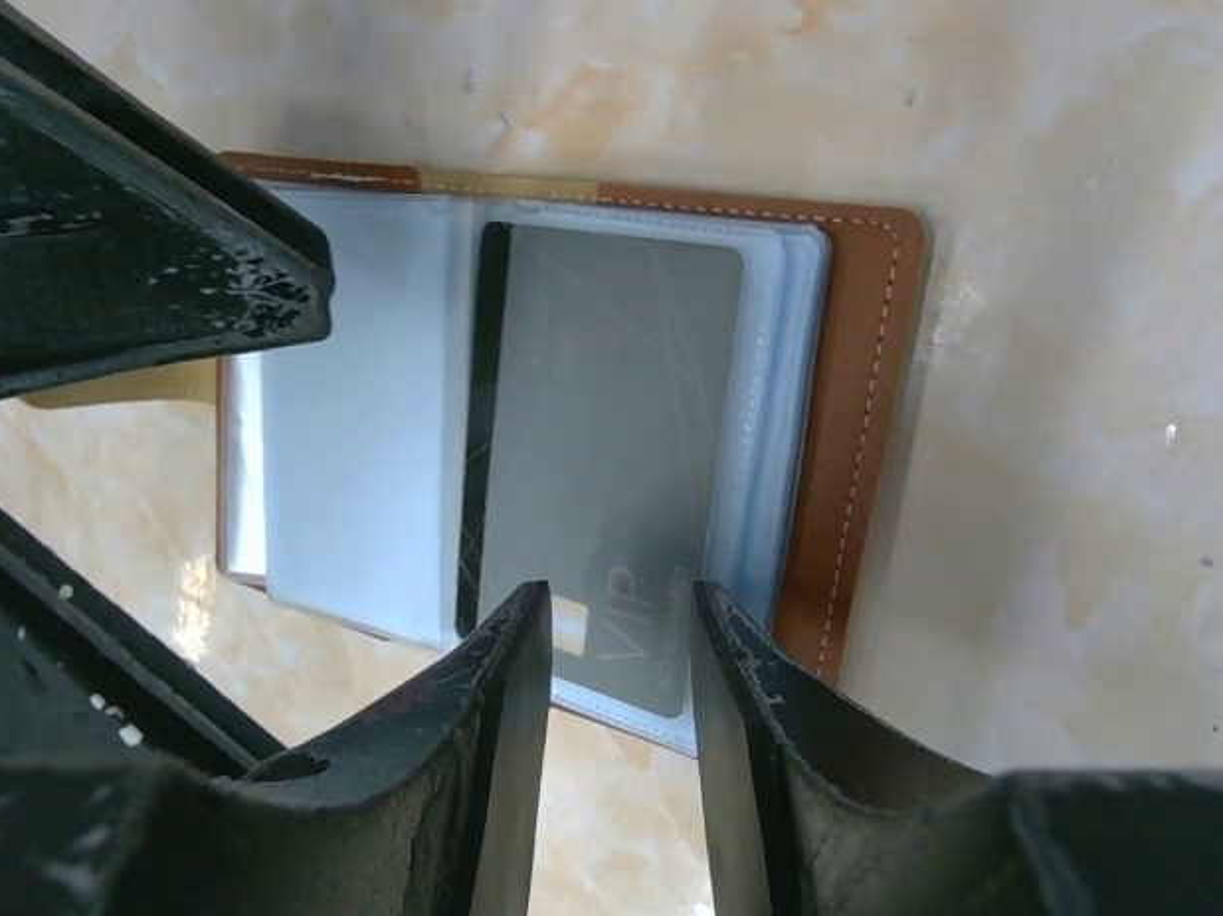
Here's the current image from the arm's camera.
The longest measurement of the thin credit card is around 84 mm.
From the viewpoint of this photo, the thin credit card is 151 mm away.
